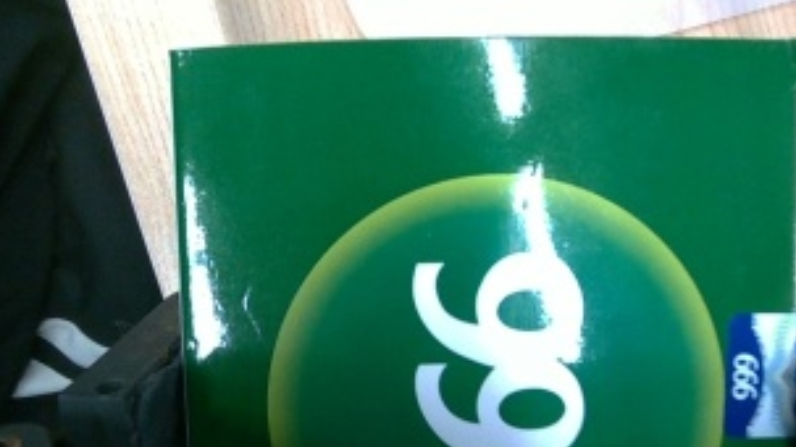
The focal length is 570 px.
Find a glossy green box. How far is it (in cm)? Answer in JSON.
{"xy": [487, 214], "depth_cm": 6.8}
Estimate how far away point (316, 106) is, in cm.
6.7
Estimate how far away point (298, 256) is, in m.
0.069
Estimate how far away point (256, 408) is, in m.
0.071
